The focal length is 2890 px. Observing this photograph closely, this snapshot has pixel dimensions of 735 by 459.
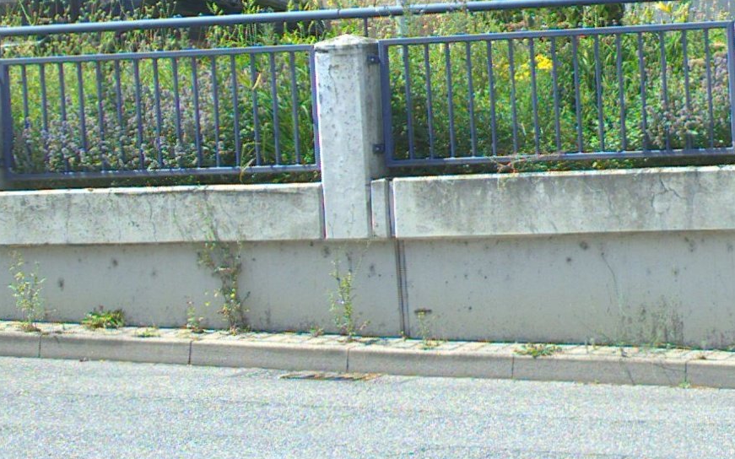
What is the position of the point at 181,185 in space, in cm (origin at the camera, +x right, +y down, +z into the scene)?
(-112, -26, 1742)

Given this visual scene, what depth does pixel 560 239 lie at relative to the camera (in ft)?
54.3

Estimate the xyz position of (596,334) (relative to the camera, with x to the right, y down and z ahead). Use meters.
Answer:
(1.31, 0.60, 16.56)

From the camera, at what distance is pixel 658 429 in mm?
13606

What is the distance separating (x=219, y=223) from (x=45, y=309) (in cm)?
142

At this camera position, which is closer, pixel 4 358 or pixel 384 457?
pixel 384 457

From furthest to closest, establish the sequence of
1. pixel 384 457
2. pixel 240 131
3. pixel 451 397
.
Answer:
pixel 240 131 > pixel 451 397 > pixel 384 457

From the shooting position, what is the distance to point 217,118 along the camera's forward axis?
691 inches

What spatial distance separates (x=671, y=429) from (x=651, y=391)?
6.45ft

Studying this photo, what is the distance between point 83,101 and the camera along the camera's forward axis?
18360mm

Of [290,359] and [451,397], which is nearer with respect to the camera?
[451,397]

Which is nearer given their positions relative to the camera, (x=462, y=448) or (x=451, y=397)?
(x=462, y=448)

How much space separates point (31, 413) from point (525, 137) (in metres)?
4.19

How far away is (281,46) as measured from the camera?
17223 millimetres

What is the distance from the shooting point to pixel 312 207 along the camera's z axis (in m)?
17.1

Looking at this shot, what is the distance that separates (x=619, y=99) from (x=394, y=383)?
99.1 inches

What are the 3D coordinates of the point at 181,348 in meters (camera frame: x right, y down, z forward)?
(-1.09, 0.70, 17.04)

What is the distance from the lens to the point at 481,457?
12384 mm

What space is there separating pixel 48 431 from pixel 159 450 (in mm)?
927

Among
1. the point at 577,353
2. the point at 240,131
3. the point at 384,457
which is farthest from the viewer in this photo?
the point at 240,131

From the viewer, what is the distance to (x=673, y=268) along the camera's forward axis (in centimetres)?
1634

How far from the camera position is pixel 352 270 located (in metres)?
17.2

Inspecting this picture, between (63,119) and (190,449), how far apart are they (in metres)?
6.02
